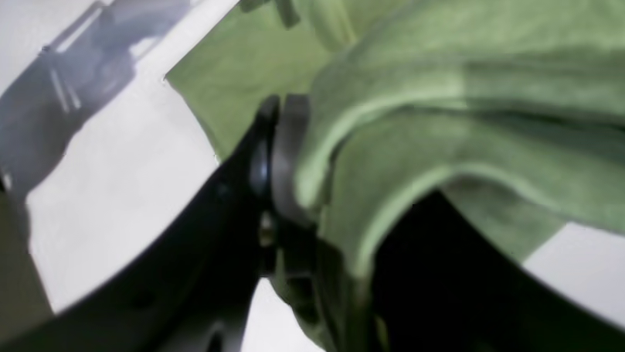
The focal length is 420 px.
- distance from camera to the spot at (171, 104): 0.315 metres
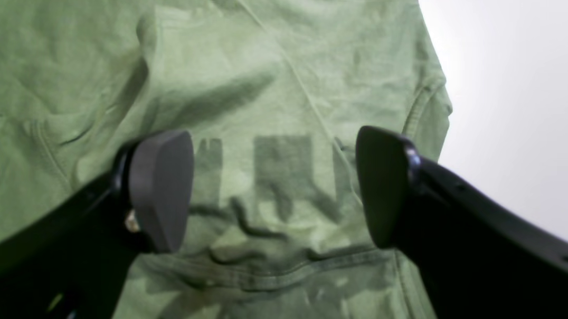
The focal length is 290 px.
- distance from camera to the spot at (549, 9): 0.241 metres
